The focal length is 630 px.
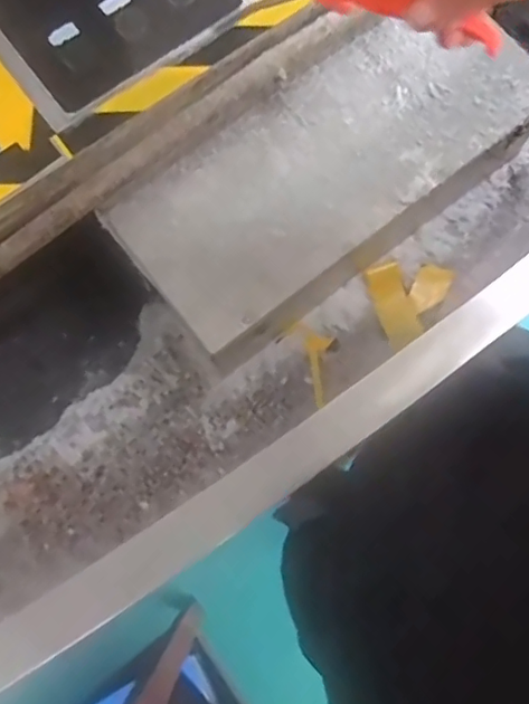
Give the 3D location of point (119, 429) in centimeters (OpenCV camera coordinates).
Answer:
(-16.0, 8.4, 71.0)

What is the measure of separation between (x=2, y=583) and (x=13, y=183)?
0.411 m

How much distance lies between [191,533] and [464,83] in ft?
1.744

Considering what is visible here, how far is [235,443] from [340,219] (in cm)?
27.3

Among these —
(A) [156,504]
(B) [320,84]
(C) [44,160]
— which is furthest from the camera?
(A) [156,504]

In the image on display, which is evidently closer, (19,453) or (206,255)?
(206,255)

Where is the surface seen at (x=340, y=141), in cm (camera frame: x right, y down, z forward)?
(7.9, -21.8, 62.7)

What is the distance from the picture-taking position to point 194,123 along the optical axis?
1.917 ft

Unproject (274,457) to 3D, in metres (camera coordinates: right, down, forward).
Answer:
(0.006, 0.063, 0.388)

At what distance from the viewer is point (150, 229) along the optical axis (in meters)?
0.606

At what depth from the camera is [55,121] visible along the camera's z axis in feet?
1.871

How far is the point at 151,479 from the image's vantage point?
27.71 inches

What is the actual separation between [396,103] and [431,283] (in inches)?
8.44

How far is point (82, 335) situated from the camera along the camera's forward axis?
29.53 inches

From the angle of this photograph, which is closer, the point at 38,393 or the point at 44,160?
the point at 44,160

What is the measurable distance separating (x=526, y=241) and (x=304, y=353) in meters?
0.308

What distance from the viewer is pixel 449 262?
742mm

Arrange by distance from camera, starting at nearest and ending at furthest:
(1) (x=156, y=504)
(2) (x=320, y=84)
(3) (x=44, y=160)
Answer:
1. (3) (x=44, y=160)
2. (2) (x=320, y=84)
3. (1) (x=156, y=504)

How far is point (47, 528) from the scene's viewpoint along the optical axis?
695 millimetres

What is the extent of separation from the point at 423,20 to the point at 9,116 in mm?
399

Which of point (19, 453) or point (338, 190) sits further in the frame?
point (19, 453)

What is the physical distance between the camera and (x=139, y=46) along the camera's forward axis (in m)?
0.585

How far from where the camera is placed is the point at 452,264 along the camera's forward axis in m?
0.743
